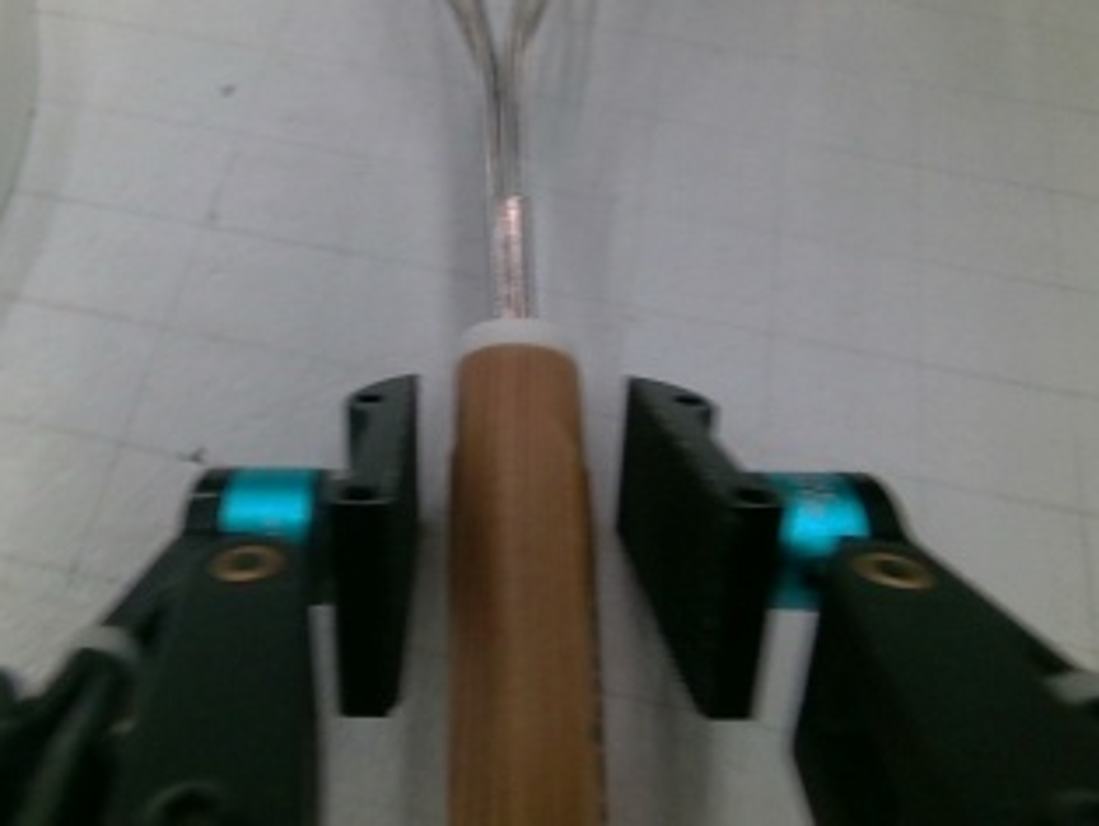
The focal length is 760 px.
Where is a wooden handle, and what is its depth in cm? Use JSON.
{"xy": [526, 747], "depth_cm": 7.1}
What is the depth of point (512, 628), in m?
0.074
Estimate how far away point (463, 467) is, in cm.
8.3
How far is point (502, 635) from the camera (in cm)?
7.4
